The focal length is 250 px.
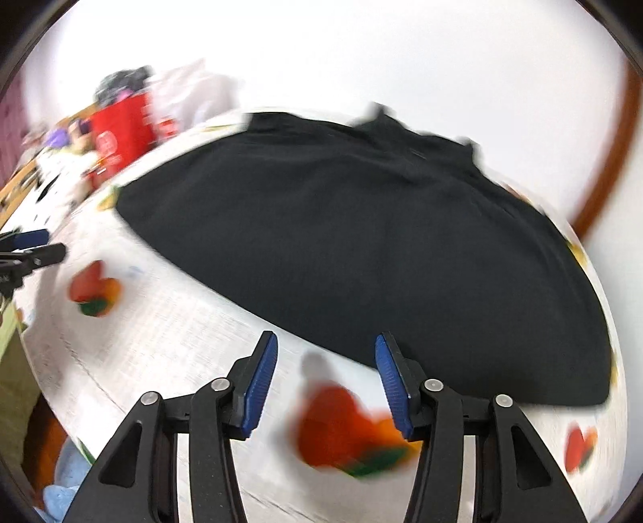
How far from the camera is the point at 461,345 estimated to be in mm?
142

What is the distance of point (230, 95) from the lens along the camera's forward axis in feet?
1.72

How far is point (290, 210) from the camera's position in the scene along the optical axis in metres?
0.20

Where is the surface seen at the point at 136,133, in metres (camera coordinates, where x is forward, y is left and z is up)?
(0.474, 0.538, 0.409)

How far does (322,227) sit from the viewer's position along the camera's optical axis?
190 mm

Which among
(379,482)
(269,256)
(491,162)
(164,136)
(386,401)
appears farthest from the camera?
(164,136)

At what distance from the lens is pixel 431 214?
0.22 m

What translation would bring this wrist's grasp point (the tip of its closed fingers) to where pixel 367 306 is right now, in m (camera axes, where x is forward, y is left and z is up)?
(0.025, -0.027, 0.017)

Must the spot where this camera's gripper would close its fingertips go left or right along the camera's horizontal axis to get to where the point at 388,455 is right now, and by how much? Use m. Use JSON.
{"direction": "right", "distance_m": 0.033}

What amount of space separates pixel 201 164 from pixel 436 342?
0.30 metres

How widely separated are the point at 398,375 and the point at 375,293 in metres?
0.08

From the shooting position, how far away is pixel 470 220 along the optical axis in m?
0.22

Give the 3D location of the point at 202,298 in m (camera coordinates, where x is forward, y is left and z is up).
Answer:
(0.148, 0.078, -0.015)

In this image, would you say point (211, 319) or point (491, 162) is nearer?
point (211, 319)

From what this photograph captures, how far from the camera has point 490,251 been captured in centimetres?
19.8

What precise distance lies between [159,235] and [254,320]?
125 millimetres

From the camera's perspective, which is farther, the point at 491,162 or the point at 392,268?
the point at 491,162

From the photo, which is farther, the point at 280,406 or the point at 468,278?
the point at 468,278

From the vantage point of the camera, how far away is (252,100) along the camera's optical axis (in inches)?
21.21

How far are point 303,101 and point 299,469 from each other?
2.208 feet

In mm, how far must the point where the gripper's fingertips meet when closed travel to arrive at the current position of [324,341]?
11

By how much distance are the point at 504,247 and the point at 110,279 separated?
37.5 centimetres

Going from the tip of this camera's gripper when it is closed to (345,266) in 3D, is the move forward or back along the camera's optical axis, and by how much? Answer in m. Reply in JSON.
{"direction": "forward", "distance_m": 0.039}

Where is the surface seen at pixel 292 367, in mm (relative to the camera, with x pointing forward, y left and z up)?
(127, 16, -50)

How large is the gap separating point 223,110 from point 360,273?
2.153 ft

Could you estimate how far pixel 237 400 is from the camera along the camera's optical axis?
6.7 cm

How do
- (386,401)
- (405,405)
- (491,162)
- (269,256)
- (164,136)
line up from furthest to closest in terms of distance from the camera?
(164,136)
(491,162)
(269,256)
(386,401)
(405,405)
